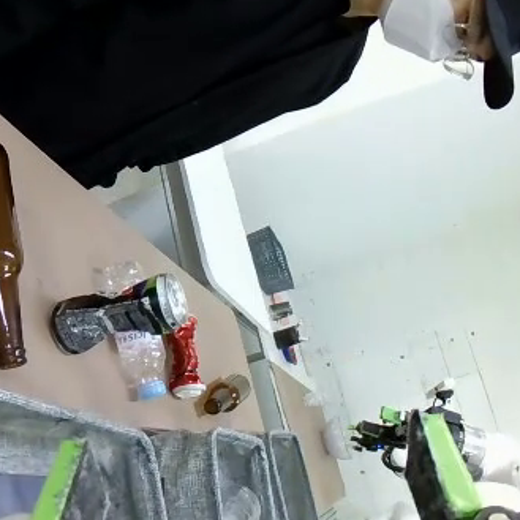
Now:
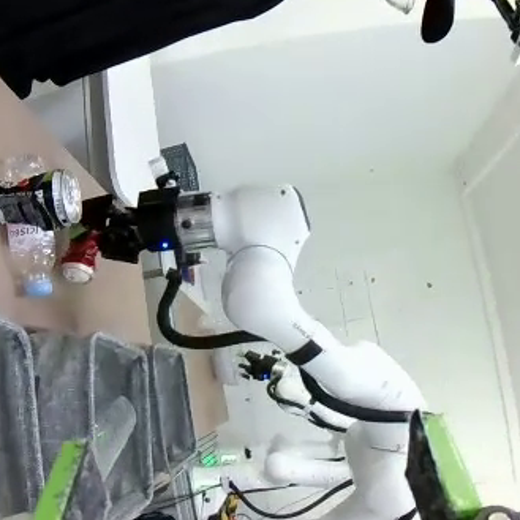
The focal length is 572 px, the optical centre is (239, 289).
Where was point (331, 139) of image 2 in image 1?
[410, 200]
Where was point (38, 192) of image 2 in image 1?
[144, 299]
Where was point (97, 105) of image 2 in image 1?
[180, 201]
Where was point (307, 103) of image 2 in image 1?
[381, 168]
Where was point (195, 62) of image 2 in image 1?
[266, 144]
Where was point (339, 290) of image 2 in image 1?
[440, 349]
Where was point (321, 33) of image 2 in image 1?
[383, 96]
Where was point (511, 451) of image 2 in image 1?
out of view
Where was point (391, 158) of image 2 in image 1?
[472, 209]
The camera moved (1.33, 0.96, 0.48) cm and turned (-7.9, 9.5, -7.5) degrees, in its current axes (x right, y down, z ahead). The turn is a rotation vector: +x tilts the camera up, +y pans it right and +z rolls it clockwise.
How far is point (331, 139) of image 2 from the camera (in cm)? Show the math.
In image 1: (410, 200)
Lens distortion: too large to triangulate
Depth by eye ~ 336.0 cm
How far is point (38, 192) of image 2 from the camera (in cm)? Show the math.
In image 1: (144, 299)
Lens distortion: too large to triangulate
Depth by eye ~ 49.8 cm
